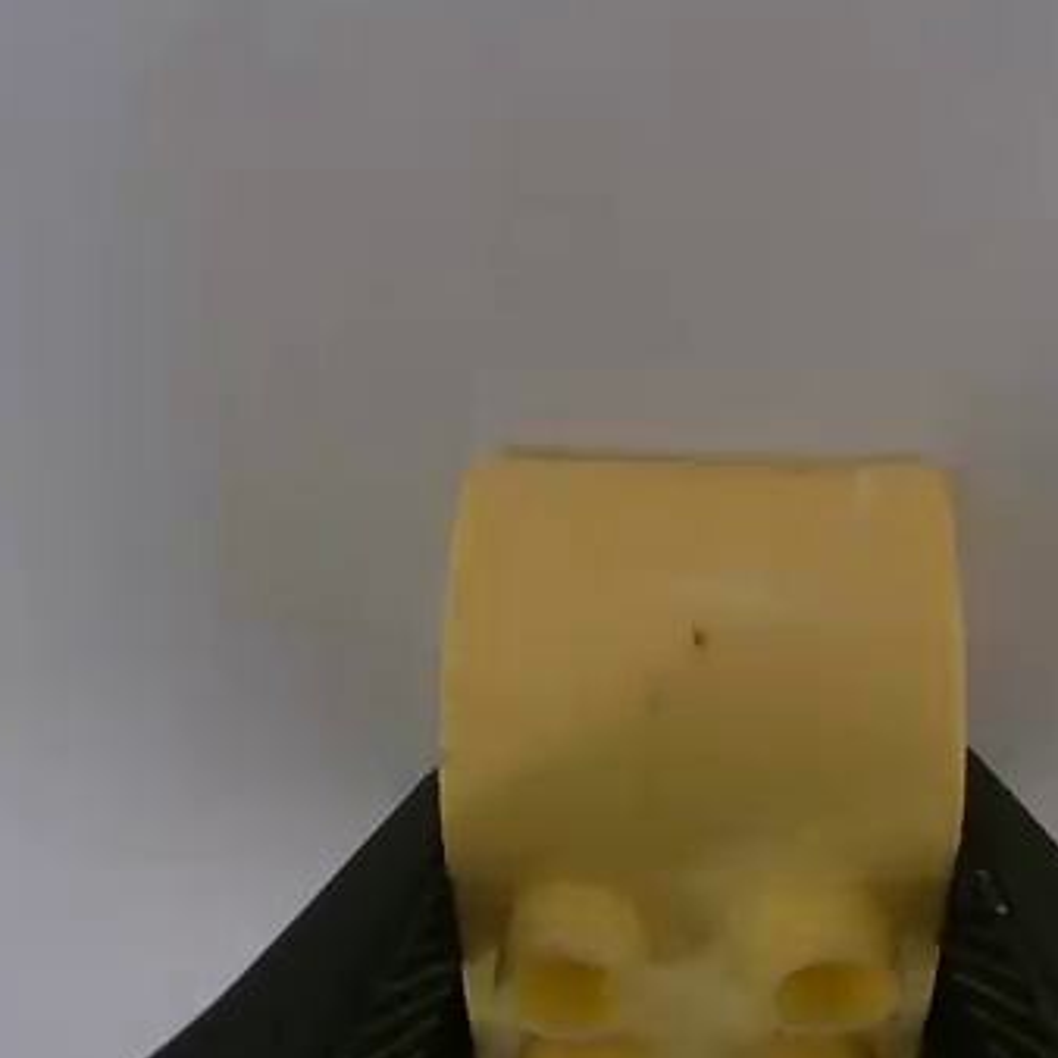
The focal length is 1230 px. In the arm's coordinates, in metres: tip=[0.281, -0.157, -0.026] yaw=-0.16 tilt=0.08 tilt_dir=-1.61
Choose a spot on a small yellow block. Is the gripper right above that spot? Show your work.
Small yellow block: pixel (702, 668)
Where the gripper would land: (702, 824)
Gap right in the picture ≈ 0.000 m
Gap up in the picture ≈ 0.025 m
Picture right, in the arm's axes = (cos(yaw), sin(yaw)) = (cos(-0.16), sin(-0.16)) = (0.987, -0.159)
Picture up, in the arm's axes = (-sin(yaw), cos(yaw)) = (0.159, 0.987)
Move = gap right × picture right + gap up × picture up = 0.000 × (0.987, -0.159) + 0.025 × (0.159, 0.987) = (0.004, 0.025) m
New position = tip + move = (0.281, -0.157) + (0.004, 0.025) = (0.285, -0.132) m
Length of the move = √(0.004² + 0.025²) = 0.025 m
Lined up (within 0.02 m)? 0.025 ≥ 0.02, so no
